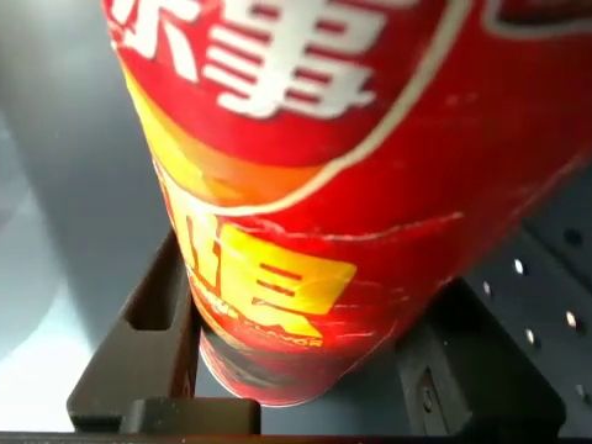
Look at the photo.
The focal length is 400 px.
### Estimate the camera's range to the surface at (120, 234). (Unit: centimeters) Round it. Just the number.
19

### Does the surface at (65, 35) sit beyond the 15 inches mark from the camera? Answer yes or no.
No

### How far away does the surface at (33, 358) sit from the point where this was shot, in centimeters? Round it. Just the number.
17

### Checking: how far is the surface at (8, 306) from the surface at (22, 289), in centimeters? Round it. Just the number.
1

